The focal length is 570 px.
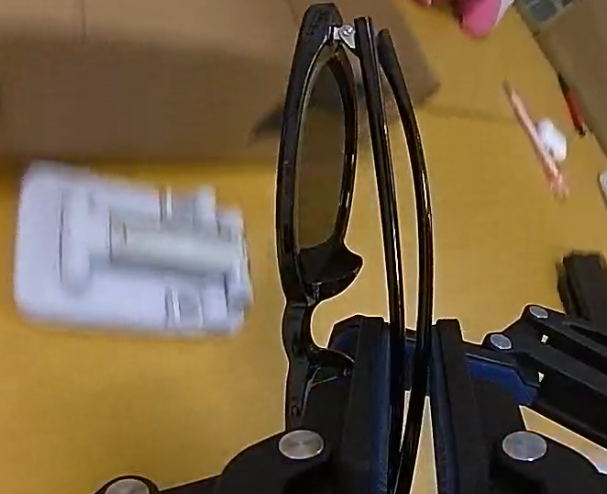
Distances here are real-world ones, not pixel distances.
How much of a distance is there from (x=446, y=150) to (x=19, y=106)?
37.8 centimetres

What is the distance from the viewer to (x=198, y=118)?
242mm

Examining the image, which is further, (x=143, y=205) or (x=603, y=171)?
(x=603, y=171)

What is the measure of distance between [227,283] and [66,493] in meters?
0.117

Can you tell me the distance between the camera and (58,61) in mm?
176

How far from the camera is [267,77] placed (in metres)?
0.229

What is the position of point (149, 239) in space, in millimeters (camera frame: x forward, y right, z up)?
(241, -67, 2)

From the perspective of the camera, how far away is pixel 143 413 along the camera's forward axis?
0.233 metres

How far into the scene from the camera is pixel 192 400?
24.9cm

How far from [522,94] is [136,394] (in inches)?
24.01

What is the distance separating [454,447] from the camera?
8.2cm

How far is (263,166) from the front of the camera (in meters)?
0.319

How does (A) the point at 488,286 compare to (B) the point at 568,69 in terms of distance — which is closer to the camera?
(A) the point at 488,286

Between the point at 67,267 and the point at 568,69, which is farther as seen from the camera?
the point at 568,69

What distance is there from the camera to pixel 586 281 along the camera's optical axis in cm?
48.9

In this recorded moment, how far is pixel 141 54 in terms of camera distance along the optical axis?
188 millimetres

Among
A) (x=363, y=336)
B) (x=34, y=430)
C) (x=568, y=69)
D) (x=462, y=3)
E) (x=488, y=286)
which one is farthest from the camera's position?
(x=568, y=69)

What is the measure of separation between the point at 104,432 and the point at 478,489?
0.186 m

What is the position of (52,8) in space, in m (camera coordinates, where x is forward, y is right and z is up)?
(0.273, -0.144, 0.124)

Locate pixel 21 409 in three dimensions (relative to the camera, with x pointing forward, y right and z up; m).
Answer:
(0.201, -0.114, -0.067)

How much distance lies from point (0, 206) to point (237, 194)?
131mm

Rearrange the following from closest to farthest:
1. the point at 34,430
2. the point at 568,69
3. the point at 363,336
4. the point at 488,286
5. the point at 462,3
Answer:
the point at 363,336, the point at 34,430, the point at 488,286, the point at 462,3, the point at 568,69

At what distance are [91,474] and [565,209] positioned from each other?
0.551m
